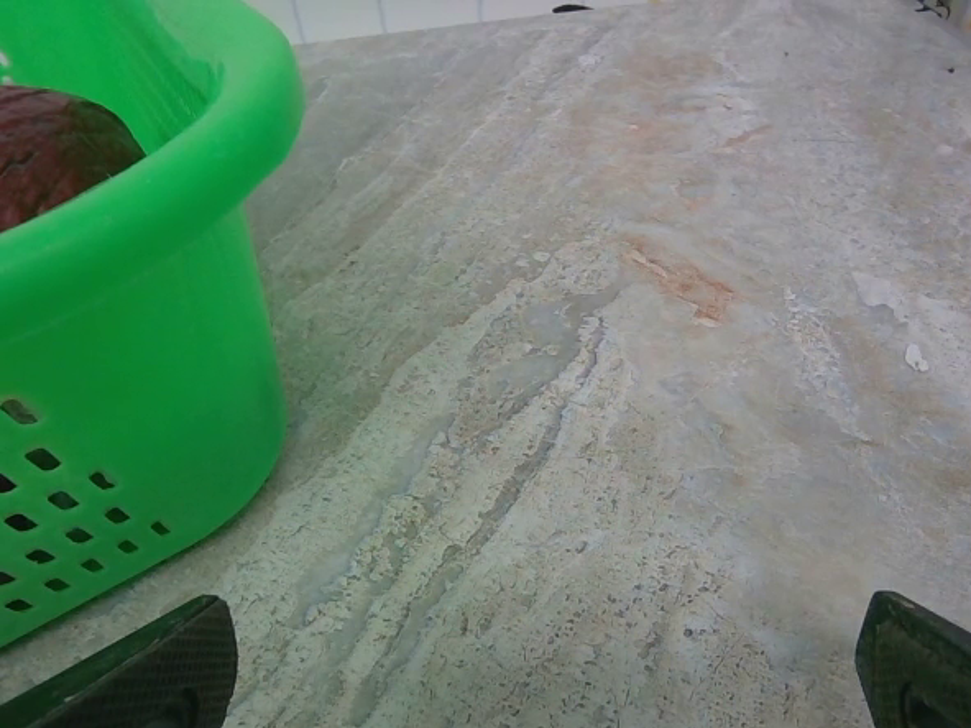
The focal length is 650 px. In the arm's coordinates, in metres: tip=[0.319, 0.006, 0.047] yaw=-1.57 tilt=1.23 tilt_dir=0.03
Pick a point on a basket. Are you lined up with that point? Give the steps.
Basket: pixel (143, 411)
Where the gripper would land if lowered vertically: (564, 720)
Offset right in the image ≈ -0.074 m
Offset up in the image ≈ 0.039 m
Image right, in the arm's axes = (cos(yaw), sin(yaw)) = (cos(-1.57), sin(-1.57)) = (0.001, -1.000)
Image up, in the arm's axes = (-sin(yaw), cos(yaw)) = (1.000, 0.001)
Move = offset right × image right + offset up × image up = -0.074 × (0.001, -1.000) + 0.039 × (1.000, 0.001) = (0.039, 0.074) m
Target = tip + move = (0.319, 0.006) + (0.039, 0.074) = (0.358, 0.080) m
Length of the move = √(0.039² + 0.074²) = 0.084 m
Lined up (within 0.02 m)? 0.084 ≥ 0.02, so no
